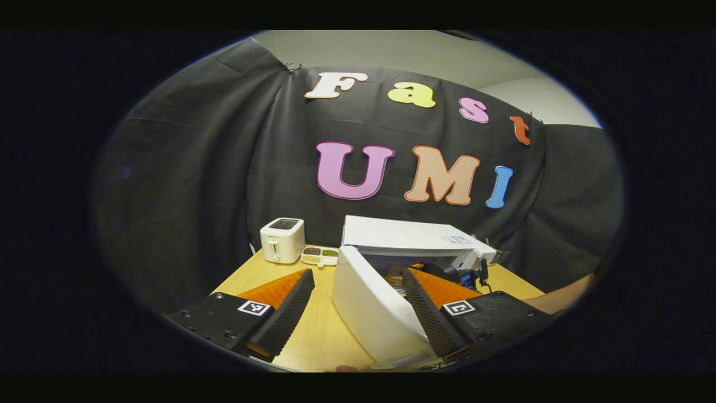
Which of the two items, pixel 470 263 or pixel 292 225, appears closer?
pixel 470 263

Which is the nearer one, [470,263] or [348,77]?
[470,263]

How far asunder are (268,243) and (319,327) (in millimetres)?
338

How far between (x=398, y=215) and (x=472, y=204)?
377 millimetres

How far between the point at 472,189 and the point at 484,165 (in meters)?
0.16

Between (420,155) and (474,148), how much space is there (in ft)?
0.98

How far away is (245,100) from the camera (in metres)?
0.48

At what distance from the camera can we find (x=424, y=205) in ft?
2.45

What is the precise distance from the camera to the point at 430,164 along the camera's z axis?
2.291 ft

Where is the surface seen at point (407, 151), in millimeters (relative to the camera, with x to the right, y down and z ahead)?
(197, -253, 690)

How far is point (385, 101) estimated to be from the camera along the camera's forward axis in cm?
63.1

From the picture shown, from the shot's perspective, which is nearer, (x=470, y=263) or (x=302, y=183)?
(x=470, y=263)

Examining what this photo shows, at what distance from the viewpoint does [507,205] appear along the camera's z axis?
25.62 inches

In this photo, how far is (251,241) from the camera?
72.8 centimetres

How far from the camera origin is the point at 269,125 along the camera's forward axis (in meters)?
0.62

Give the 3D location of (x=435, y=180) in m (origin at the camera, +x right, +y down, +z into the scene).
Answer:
(0.326, -0.121, 0.715)

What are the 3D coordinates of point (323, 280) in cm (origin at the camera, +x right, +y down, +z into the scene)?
(-11.9, 28.0, 52.7)

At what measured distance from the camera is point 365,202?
72.9 centimetres

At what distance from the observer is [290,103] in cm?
60.5

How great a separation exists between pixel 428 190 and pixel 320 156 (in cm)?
47.7

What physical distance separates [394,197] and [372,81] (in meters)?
0.60
